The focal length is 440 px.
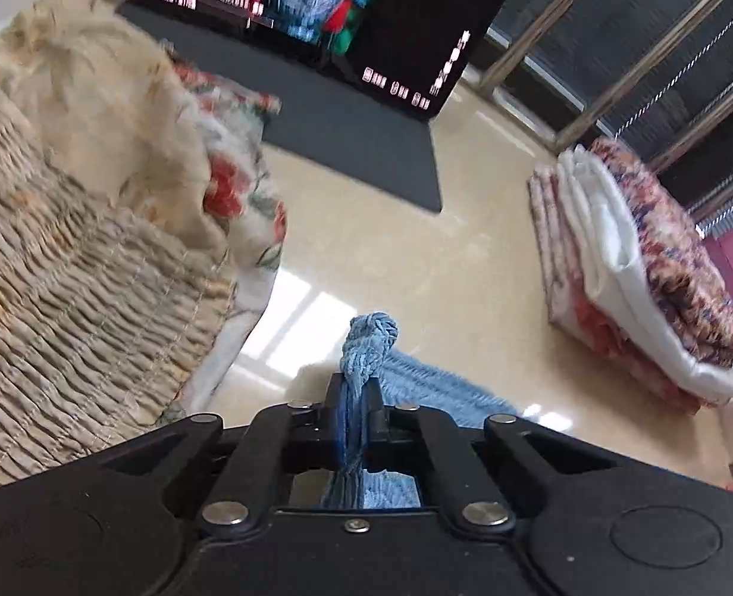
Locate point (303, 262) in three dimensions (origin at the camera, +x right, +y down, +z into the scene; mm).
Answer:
(-33, -18, 228)

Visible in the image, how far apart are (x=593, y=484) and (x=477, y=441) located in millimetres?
34

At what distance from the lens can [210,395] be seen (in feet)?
0.54

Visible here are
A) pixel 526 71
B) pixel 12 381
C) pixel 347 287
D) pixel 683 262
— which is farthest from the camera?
pixel 526 71

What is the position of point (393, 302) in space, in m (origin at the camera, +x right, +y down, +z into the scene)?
(0.015, 0.002, 0.247)

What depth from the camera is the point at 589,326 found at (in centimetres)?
30.8

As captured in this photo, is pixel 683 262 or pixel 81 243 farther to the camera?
pixel 683 262

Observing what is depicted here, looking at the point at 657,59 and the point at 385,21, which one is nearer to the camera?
the point at 385,21

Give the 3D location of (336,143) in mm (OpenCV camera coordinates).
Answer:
(-20, -105, 291)

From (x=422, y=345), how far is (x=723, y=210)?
658 mm

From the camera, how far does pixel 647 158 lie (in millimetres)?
527

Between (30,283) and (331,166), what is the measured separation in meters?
0.20

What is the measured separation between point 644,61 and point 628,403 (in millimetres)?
398

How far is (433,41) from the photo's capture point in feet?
1.07

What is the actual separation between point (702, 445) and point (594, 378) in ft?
0.84

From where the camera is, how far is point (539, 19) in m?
0.41

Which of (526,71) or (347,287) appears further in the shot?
(526,71)

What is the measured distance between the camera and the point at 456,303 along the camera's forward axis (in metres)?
0.28

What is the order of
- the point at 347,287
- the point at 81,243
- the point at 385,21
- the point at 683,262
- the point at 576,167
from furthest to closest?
the point at 576,167, the point at 385,21, the point at 683,262, the point at 347,287, the point at 81,243

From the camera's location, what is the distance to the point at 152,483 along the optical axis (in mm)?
64

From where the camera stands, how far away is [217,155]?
0.594 ft

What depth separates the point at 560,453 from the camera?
0.09 m

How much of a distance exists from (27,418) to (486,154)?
42.0 centimetres
